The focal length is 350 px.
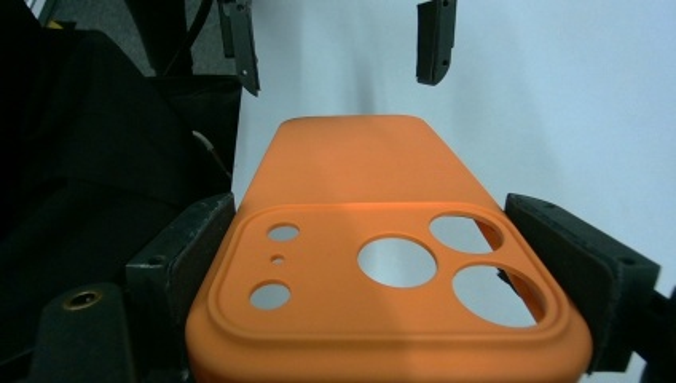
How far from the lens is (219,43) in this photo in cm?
109.4

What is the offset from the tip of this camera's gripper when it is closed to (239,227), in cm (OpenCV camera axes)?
(-3.2, 0.2, -2.9)

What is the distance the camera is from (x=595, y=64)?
0.308 meters

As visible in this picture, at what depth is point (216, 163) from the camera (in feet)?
1.130

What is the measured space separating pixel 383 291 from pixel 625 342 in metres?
0.045

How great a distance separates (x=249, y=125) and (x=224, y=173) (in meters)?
0.099

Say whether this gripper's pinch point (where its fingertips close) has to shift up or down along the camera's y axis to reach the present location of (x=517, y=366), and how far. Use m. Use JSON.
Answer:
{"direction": "down", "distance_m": 0.021}

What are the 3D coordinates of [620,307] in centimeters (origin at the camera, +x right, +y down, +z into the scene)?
(5.0, 2.1, 6.1)

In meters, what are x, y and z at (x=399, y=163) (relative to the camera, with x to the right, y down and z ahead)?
(0.021, -0.009, 0.120)

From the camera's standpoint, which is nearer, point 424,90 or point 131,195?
point 131,195

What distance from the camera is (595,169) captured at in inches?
10.35

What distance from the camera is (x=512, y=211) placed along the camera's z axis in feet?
0.294

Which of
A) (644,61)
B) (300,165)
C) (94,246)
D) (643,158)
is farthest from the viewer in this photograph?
(644,61)

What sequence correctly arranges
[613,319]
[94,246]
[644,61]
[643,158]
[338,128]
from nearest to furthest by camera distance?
1. [613,319]
2. [338,128]
3. [94,246]
4. [643,158]
5. [644,61]

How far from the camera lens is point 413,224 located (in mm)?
83

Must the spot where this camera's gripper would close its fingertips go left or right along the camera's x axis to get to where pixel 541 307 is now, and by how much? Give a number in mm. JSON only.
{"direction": "right", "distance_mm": 30}

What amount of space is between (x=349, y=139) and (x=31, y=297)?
23.3 cm

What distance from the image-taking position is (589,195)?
0.254 meters

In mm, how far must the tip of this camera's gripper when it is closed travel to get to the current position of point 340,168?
16

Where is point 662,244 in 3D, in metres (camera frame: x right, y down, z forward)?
(0.227, 0.038, 0.241)

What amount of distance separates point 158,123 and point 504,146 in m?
0.282

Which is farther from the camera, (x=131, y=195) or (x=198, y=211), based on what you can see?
(x=131, y=195)

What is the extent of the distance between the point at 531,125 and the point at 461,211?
23.3cm

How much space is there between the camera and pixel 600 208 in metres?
0.250

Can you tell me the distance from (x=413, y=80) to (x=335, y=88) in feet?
0.218

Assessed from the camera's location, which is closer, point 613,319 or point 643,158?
point 613,319

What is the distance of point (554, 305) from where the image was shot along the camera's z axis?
63 mm
